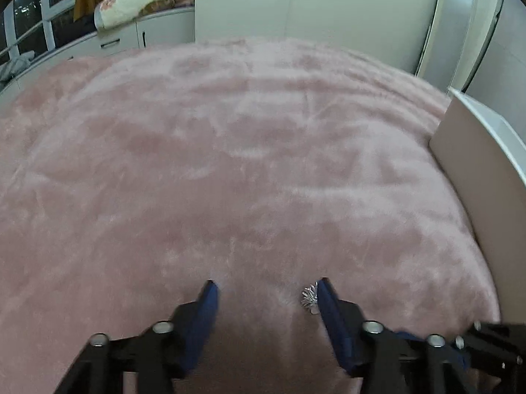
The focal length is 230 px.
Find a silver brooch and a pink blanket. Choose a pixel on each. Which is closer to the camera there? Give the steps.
Silver brooch: pixel (310, 296), depth ≈ 13.3 cm
Pink blanket: pixel (263, 168), depth ≈ 17.7 cm
Compare the depths: 13.3 < 17.7
Answer: silver brooch
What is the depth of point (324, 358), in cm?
11.6
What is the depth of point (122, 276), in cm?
11.8
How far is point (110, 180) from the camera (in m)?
0.151
